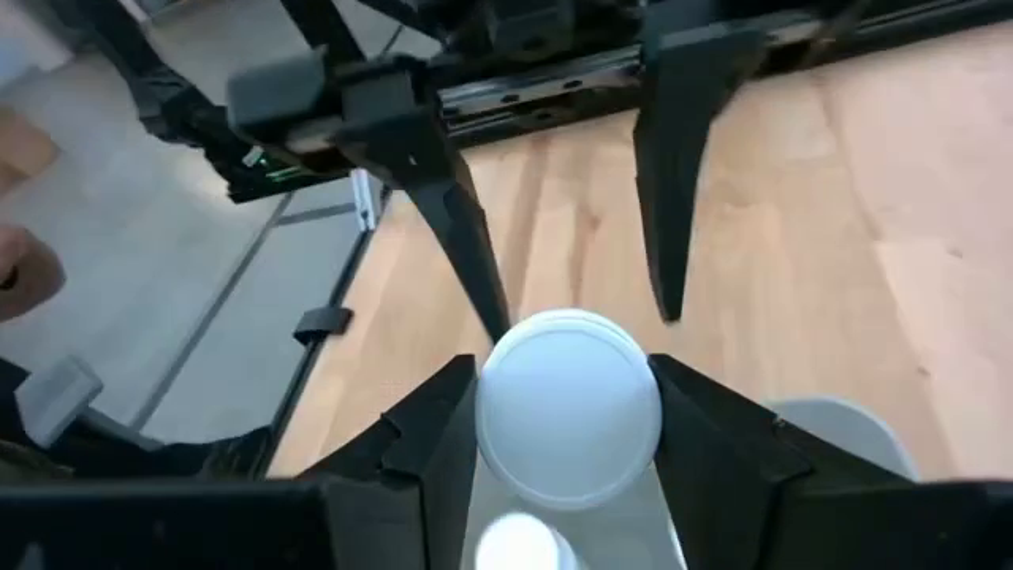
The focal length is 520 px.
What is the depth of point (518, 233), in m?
0.453
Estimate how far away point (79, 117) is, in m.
5.132
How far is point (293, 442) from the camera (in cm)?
39.3
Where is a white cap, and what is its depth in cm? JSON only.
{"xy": [567, 398], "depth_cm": 9.4}
